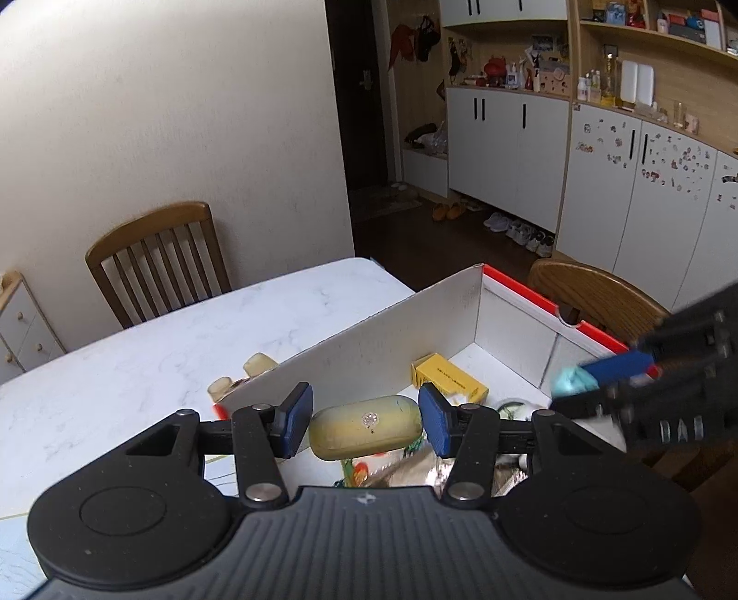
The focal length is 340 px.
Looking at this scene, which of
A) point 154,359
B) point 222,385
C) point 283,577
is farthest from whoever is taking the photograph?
point 154,359

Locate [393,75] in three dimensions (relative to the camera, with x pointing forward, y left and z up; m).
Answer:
(2.428, -0.242, 1.953)

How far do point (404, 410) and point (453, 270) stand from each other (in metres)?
1.88

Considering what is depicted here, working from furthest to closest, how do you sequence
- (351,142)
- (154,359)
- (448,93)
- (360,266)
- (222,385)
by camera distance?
(351,142) > (448,93) > (360,266) > (154,359) > (222,385)

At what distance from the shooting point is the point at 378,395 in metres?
0.33

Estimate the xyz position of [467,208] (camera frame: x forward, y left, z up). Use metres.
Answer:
(2.491, -0.781, 0.759)

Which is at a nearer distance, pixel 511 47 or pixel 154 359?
pixel 154 359

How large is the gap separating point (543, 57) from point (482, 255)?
1417mm

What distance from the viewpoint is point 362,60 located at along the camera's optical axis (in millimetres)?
2382

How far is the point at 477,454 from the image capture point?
7.3cm

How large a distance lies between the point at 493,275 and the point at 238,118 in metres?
1.01

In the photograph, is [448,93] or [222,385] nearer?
[222,385]

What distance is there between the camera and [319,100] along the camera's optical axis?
3.443ft

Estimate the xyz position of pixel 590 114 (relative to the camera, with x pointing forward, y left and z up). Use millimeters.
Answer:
(1244, -1122, 965)

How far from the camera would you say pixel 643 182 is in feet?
3.75

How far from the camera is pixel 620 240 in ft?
4.57

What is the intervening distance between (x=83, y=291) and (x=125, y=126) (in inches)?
23.35

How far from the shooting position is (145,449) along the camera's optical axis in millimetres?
74

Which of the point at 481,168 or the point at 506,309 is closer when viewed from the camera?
the point at 506,309

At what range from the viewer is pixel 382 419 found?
13.7cm

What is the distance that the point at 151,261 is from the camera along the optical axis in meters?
0.99

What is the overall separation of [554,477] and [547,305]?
25.9 cm

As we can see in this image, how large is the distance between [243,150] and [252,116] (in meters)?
0.12
